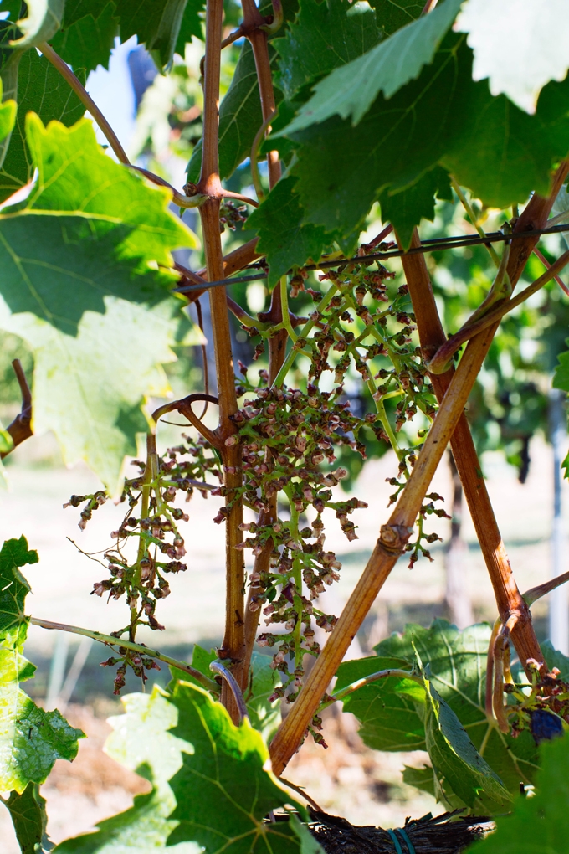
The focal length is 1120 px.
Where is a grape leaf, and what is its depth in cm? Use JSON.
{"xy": [381, 142], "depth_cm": 40.2}
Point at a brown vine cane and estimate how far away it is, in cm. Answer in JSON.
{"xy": [382, 556], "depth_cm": 44.2}
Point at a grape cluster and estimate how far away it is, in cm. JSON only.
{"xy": [148, 537], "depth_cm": 47.2}
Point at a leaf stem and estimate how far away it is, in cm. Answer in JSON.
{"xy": [132, 647], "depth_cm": 47.4}
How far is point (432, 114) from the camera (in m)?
0.40
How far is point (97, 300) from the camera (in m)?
0.40
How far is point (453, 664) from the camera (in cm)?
59.6
